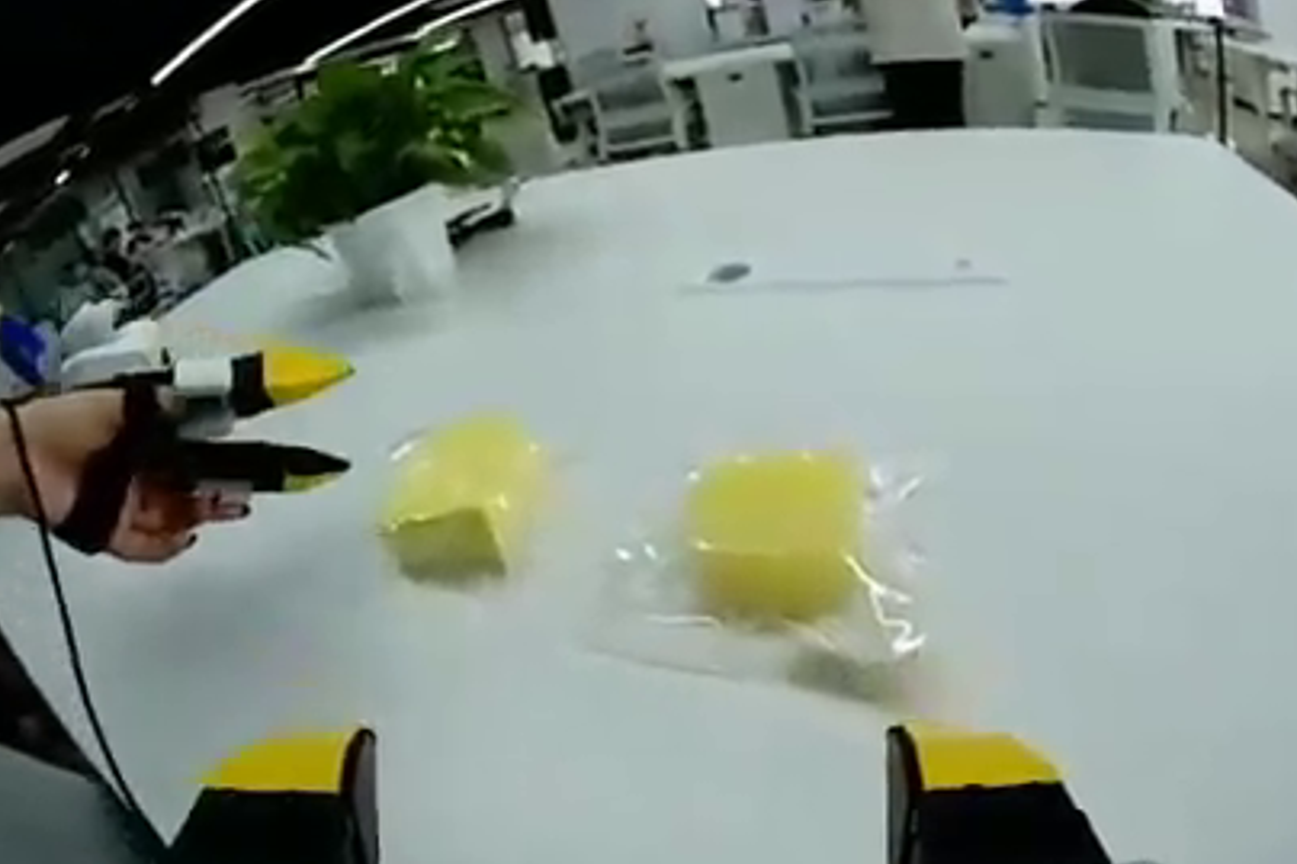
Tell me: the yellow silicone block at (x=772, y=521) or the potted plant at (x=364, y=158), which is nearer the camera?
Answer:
The yellow silicone block
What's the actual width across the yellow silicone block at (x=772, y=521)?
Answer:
7.2 centimetres
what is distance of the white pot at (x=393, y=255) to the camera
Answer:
79.2 centimetres
